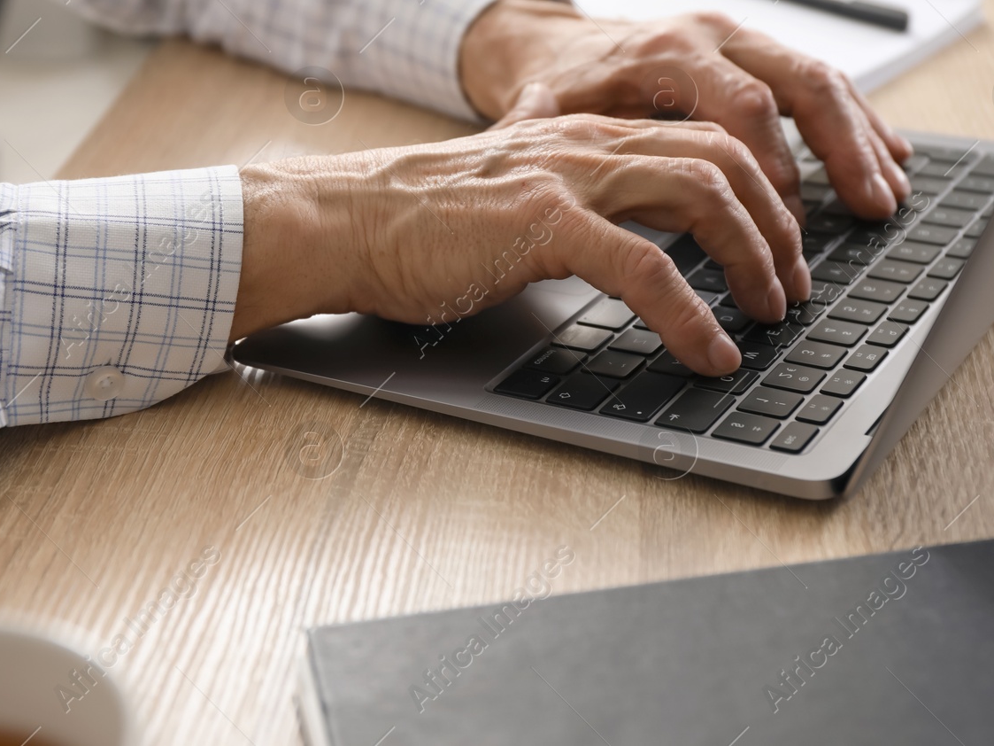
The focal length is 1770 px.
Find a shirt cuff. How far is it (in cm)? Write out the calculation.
Pixel: (118, 292)
Edge pixels: (7, 423), (231, 168)
Span in the image = √((231 − 7)² + (423 − 168)²) = 339 px
Real span ≈ 11.5 cm
Depth = focal length × real span ÷ span in the image = 1770 × 11.5 ÷ 339 = 60.0 cm
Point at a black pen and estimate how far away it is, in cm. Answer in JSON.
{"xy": [824, 2], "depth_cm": 87.0}
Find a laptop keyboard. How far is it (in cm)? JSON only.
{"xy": [809, 332], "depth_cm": 60.4}
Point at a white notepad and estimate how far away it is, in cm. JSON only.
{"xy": [781, 19], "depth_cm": 85.7}
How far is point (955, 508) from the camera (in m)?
0.53
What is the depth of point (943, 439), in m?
0.56
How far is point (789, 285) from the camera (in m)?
0.62
